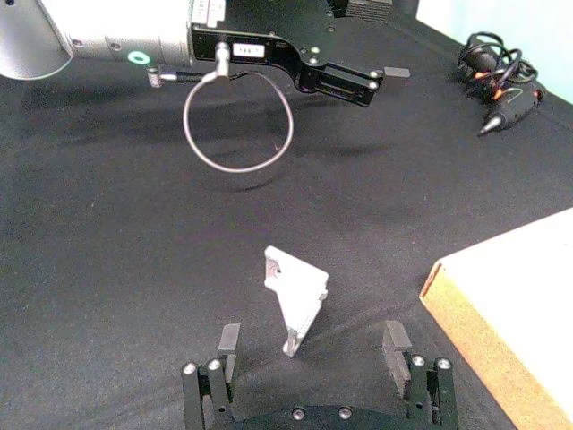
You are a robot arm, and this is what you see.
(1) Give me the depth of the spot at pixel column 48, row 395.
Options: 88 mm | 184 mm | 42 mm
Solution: 184 mm
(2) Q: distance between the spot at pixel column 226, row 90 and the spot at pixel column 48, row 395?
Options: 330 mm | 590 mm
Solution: 330 mm
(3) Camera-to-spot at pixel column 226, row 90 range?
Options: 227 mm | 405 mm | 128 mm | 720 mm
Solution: 405 mm
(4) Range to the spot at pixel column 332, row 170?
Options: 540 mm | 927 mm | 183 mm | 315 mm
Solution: 315 mm
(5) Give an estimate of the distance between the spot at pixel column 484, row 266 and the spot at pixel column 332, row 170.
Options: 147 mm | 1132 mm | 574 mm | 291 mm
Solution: 147 mm
